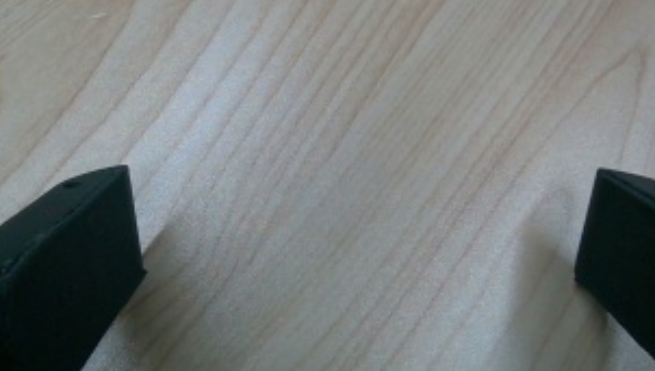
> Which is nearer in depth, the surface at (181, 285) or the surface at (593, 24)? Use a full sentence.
Comparing the surface at (181, 285) and the surface at (593, 24), the smaller distance from the camera belongs to the surface at (181, 285).
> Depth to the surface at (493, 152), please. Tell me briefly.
The surface at (493, 152) lies at roughly 11.0cm from the camera.
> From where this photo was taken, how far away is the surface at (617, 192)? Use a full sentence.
The z-distance from the camera to the surface at (617, 192) is 7.9cm.
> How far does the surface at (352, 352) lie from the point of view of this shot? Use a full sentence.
The range from the camera to the surface at (352, 352) is 9.2cm.
